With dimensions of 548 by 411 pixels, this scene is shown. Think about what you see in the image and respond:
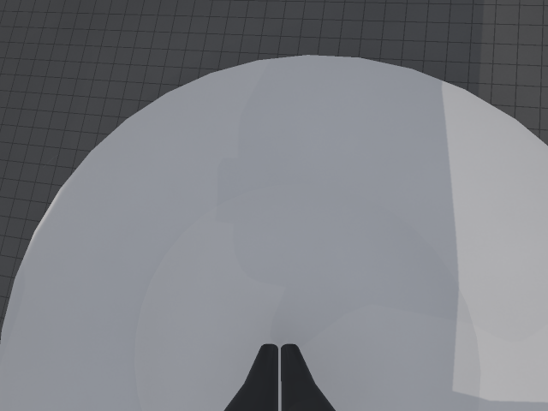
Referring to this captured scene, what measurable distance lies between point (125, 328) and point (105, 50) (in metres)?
0.138

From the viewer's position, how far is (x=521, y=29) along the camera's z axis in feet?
0.468

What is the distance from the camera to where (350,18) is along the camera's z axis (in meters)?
0.155

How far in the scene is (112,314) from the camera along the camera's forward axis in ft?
0.462

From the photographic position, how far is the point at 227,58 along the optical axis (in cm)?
16.1

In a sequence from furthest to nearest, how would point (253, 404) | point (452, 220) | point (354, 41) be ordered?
point (354, 41) > point (452, 220) > point (253, 404)

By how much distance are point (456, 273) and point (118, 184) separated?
0.462 ft

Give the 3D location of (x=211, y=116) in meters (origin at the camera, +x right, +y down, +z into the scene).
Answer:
(-0.026, -0.037, 0.141)

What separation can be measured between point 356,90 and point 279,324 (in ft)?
0.321

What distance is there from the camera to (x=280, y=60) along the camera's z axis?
5.37 inches

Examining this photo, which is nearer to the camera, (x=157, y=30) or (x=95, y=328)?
(x=95, y=328)

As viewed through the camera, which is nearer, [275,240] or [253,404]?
[253,404]

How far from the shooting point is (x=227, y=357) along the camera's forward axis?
13.4cm

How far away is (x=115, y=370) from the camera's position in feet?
0.452

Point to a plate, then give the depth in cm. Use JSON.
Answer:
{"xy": [294, 247], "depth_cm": 13.8}

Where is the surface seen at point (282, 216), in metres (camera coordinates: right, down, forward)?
(0.003, 0.004, 0.141)

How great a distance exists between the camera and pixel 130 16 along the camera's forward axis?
0.173 meters

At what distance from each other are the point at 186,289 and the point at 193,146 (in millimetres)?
61
